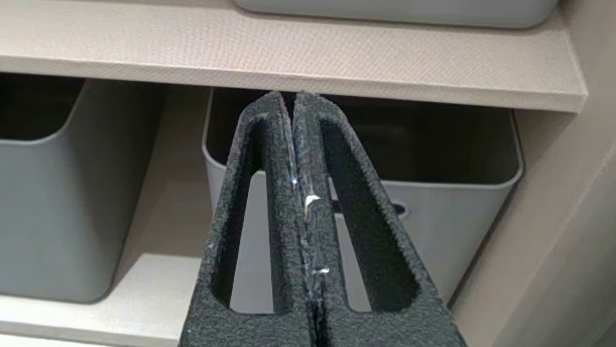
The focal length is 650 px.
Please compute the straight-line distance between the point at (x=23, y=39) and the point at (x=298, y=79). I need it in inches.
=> Around 7.8 in
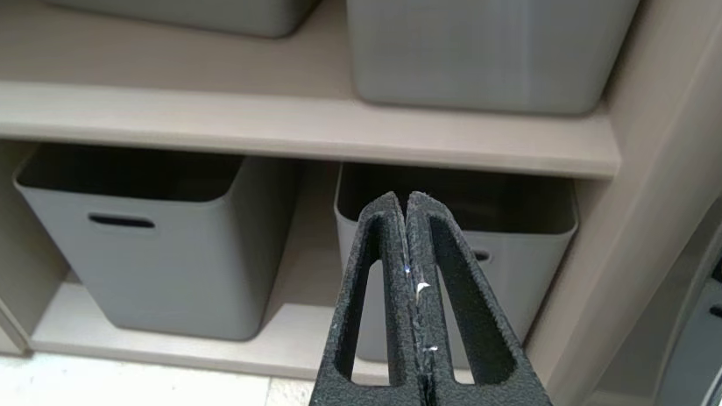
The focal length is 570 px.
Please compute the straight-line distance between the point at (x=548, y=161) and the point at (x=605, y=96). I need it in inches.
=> Around 4.0 in
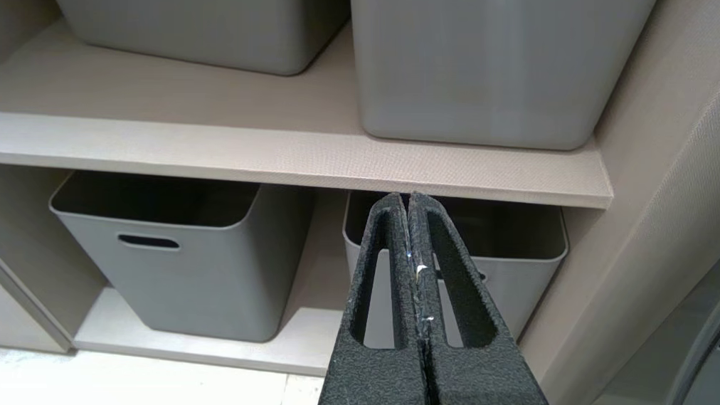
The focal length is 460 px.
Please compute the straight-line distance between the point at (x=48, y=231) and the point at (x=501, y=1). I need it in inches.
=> Around 27.6 in
